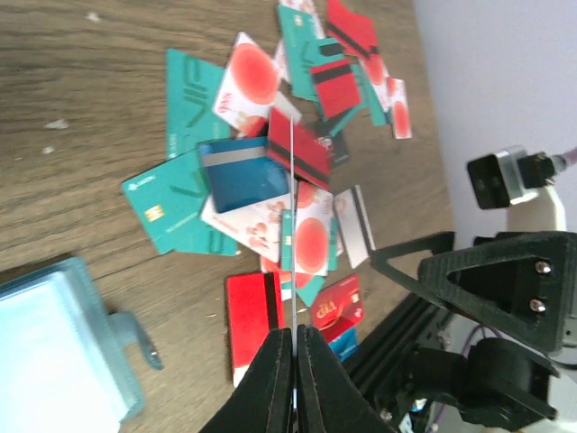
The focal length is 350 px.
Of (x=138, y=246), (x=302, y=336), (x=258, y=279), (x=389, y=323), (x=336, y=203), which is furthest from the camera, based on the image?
(x=389, y=323)

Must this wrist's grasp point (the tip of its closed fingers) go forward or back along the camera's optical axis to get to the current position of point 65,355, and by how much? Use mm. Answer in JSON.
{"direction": "forward", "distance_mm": 87}

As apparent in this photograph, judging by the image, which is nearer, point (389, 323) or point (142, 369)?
point (142, 369)

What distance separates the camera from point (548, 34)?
0.52 meters

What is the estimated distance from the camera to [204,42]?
0.910ft

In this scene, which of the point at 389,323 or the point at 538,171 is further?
the point at 389,323

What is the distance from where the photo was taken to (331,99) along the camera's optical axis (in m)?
0.39

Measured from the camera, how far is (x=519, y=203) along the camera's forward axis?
0.25 m

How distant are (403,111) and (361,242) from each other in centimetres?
22.7

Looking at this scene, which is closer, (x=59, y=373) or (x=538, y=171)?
(x=59, y=373)

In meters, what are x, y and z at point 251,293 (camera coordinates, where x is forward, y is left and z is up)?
(0.291, 0.033, -0.061)

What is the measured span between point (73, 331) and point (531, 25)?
2.259 feet

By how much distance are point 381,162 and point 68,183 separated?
0.36 metres

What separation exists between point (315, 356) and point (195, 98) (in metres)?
0.24

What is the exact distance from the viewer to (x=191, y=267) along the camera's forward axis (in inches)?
10.11

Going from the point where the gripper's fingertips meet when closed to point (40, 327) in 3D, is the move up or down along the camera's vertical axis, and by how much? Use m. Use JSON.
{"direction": "down", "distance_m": 0.019}

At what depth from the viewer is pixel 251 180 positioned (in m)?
0.29

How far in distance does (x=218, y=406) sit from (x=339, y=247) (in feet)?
0.65

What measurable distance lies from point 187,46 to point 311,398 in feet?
0.90

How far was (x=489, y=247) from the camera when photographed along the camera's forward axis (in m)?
0.20

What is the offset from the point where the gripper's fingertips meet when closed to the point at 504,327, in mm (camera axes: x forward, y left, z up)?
(96, -115, -24)

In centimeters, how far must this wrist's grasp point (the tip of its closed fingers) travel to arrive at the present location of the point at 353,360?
33.1

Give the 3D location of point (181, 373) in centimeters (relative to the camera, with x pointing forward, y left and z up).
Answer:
(24.5, 7.7, -10.8)

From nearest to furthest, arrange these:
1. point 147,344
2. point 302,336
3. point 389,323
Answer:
1. point 302,336
2. point 147,344
3. point 389,323

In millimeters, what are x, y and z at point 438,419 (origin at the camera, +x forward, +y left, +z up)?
(499, -209, -285)

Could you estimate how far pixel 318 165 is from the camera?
0.35m

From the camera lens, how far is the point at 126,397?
0.689ft
